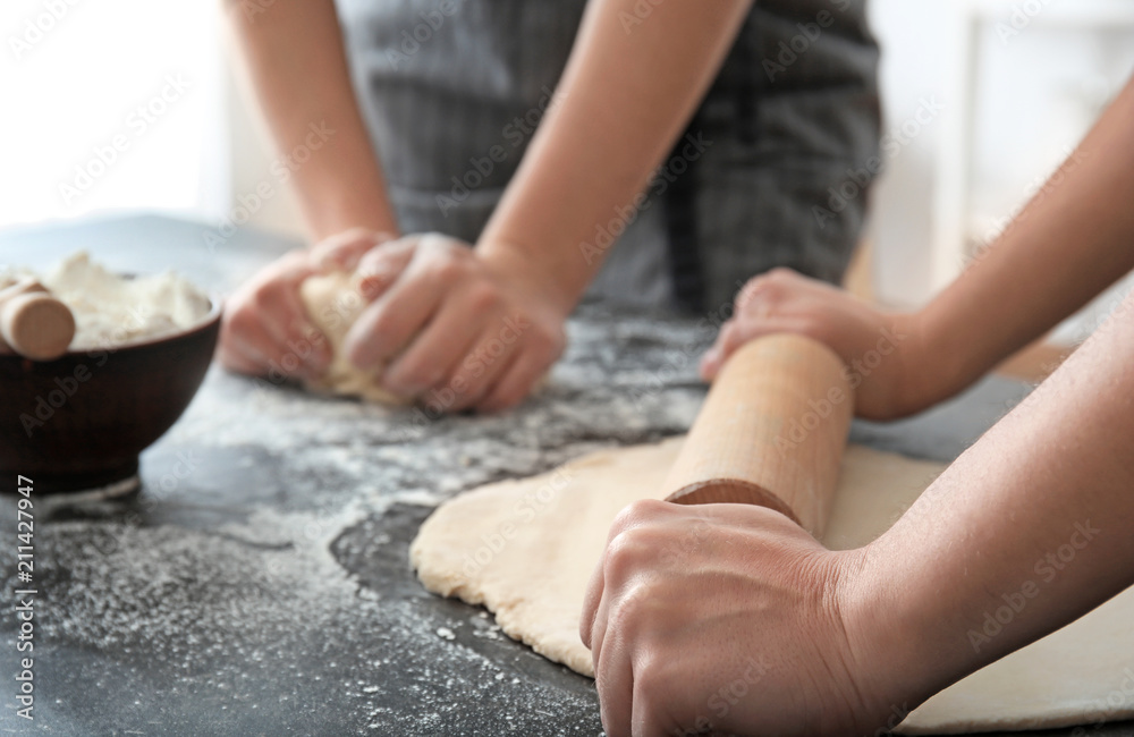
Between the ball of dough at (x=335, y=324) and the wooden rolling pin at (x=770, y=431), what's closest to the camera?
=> wooden rolling pin
